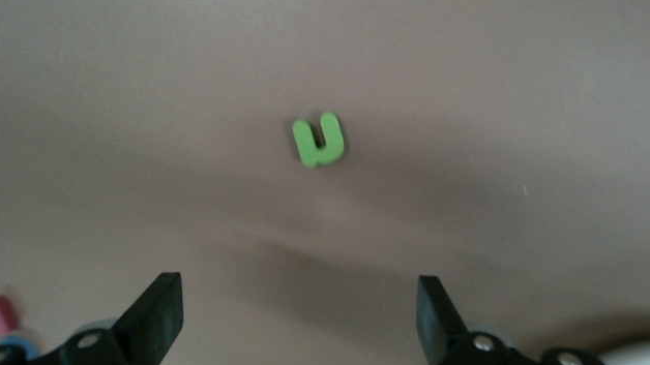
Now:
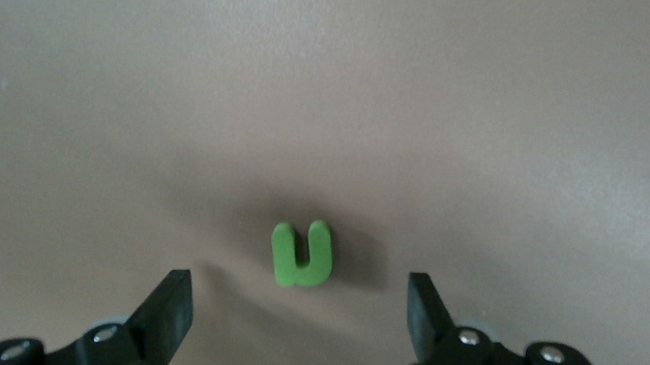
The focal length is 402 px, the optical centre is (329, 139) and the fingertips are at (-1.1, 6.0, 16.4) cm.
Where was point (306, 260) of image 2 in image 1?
[323, 143]
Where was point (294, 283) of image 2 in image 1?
[317, 163]
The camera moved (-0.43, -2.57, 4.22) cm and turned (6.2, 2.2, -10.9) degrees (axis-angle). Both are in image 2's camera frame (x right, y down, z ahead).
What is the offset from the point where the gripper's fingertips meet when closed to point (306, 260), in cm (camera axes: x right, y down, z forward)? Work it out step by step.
Match in image 1: (323, 143)
Lens distortion: small
With the camera's turn undone = (323, 143) rotated by (-6.2, -2.2, 10.9) degrees = (303, 184)
Shift in y = 184 - 260 = -76 px
Pixels from centre = 184 - 139 = 45 px
Depth = (focal length * move down - pixels from centre * move ahead) / shift = (402 * (-2.57) - 45 * 4.22) / (-76) = (-1033.14 - 189.9) / (-76) = -1223.04 / (-76) = 16.1 cm
Right of the camera = (x - centre x) * depth / focal length = (306 - 329) * 16.1 / 402 = -0.9 cm
Down from the camera = (y - centre y) * depth / focal length = (260 - 139) * 16.1 / 402 = 4.8 cm
From the fingertips = (right, down, depth) - fingertips = (-0.9, 4.8, 16.1) - (-1.1, 6.0, 16.4) = (0.2, -1.2, -0.3) cm
Between the fingers? maybe
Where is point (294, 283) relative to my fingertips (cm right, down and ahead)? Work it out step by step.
Match in image 1: (317, 163)
Lens distortion: small
With the camera's turn undone = (317, 163) rotated by (-6.2, -2.2, 10.9) degrees = (293, 203)
Shift in y = 203 - 283 = -80 px
Pixels from centre = 203 - 139 = 64 px
Depth = (focal length * move down - pixels from centre * move ahead) / shift = (402 * (-2.57) - 64 * 4.22) / (-80) = (-1033.14 - 270.08) / (-80) = -1303.22 / (-80) = 16.3 cm
Right of the camera = (x - centre x) * depth / focal length = (294 - 329) * 16.3 / 402 = -1.4 cm
Down from the camera = (y - centre y) * depth / focal length = (283 - 139) * 16.3 / 402 = 5.8 cm
From the fingertips = (right, down, depth) - fingertips = (-1.4, 5.8, 16.3) - (-1.1, 6.0, 16.4) = (-0.3, -0.2, -0.1) cm
Between the fingers? yes
